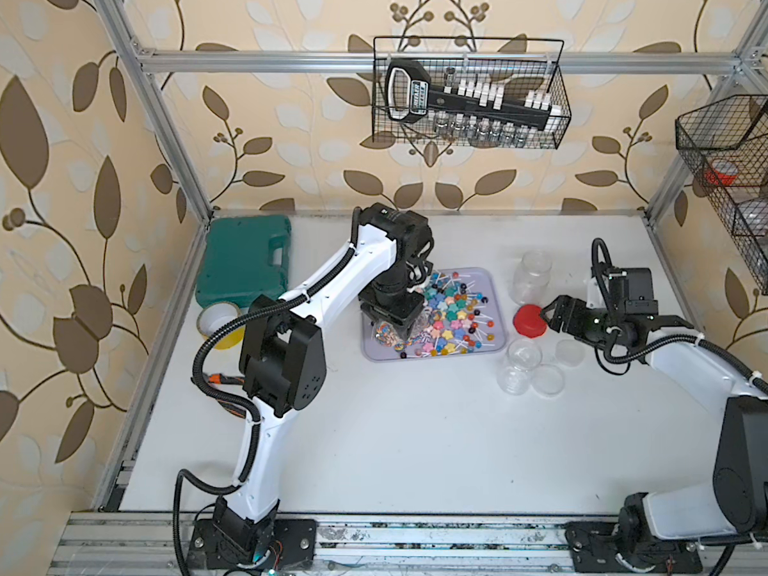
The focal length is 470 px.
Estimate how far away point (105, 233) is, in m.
0.871
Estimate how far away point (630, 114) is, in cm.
104.2
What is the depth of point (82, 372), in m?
0.814
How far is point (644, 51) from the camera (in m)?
0.927
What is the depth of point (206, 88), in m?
0.996
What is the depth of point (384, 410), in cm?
90.2
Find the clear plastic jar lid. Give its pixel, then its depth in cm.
(547, 379), 95.0 cm
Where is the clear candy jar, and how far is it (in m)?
(531, 277), 0.975 m
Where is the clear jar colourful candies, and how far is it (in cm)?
(524, 355), 86.1 cm
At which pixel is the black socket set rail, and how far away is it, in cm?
(410, 91), 86.7 cm
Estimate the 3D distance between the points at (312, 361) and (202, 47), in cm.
71.9
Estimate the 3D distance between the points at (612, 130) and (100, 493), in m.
1.274
